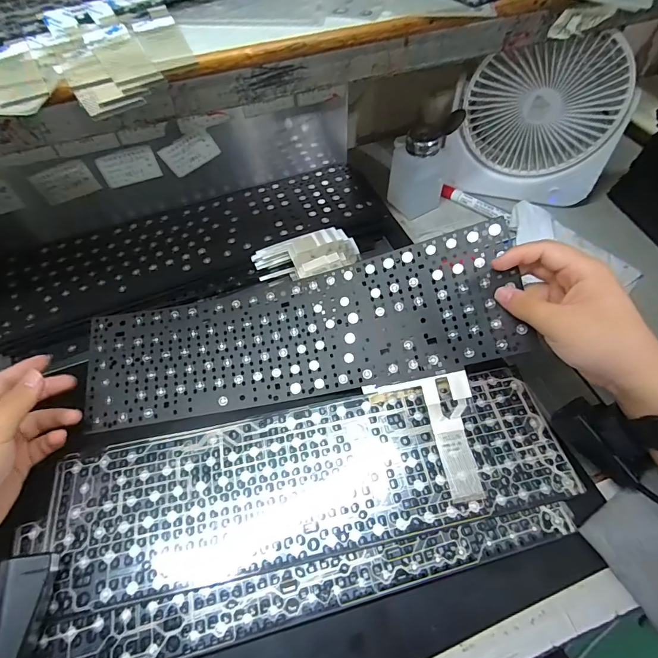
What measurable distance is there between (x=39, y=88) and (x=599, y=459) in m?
0.47

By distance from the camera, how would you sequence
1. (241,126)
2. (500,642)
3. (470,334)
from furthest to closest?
(241,126), (470,334), (500,642)

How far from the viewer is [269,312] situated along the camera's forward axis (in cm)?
41.3

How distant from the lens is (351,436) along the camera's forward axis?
0.35 metres

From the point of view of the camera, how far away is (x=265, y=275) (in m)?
0.46

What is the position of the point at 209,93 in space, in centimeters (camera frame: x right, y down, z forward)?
(-8.2, -16.2, 27.1)

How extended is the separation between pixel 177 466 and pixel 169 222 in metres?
0.30

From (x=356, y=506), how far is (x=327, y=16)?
366 millimetres

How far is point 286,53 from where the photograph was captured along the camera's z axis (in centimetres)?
26.1

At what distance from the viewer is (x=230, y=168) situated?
1.715 ft

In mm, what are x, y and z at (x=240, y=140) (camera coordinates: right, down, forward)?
(-113, -239, 501)

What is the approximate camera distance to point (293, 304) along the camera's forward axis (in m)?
0.41

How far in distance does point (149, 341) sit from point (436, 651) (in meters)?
0.36

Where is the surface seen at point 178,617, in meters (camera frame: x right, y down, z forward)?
(-0.109, 0.210, 0.287)

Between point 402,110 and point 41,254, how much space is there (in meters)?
0.58

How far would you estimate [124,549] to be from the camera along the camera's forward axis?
0.31 metres

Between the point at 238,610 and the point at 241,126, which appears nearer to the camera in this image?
the point at 238,610

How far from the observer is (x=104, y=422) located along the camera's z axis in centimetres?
37.7

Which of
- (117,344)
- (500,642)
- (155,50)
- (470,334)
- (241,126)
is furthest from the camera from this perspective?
(241,126)

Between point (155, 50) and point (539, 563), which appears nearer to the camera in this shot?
point (155, 50)

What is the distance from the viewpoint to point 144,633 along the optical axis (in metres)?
0.28

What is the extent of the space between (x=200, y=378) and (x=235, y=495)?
0.12 meters
